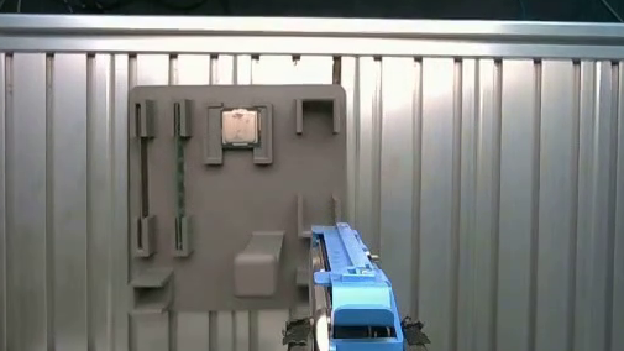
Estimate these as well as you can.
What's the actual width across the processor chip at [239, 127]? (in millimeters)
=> Somewhere near 34 millimeters.
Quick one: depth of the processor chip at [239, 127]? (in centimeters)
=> About 45.1 centimeters from the camera.
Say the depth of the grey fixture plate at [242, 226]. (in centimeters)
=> Its depth is about 46.7 centimeters.
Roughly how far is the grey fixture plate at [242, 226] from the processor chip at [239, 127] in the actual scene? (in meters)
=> Looks like 0.095 meters.
